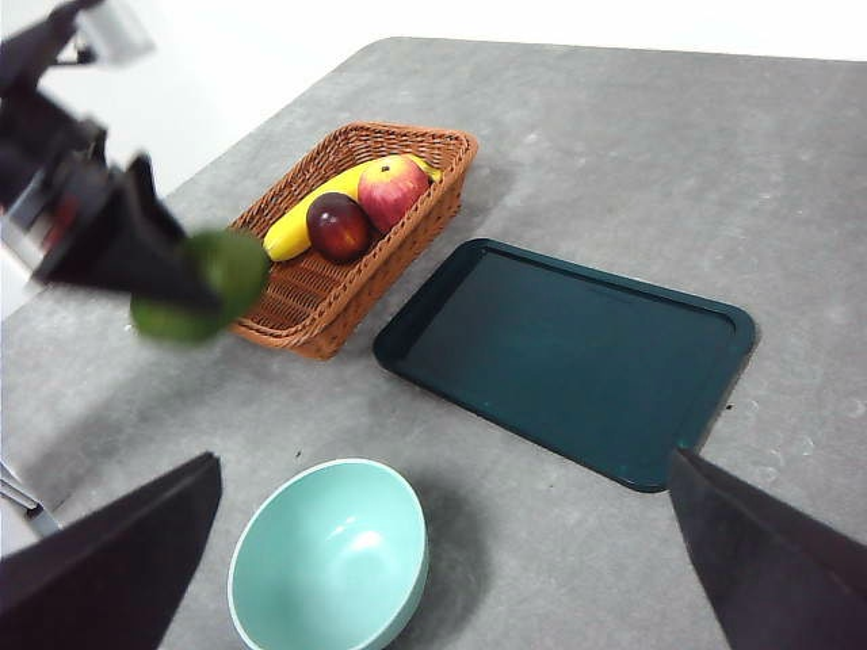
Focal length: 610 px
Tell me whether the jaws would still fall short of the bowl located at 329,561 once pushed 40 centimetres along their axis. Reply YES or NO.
NO
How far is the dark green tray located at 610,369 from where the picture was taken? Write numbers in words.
Forty-five centimetres
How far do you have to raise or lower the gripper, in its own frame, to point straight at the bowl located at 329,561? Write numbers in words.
Down: twenty-two centimetres
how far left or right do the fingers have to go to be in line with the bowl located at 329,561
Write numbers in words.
Left: eight centimetres
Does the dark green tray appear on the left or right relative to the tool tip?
Right
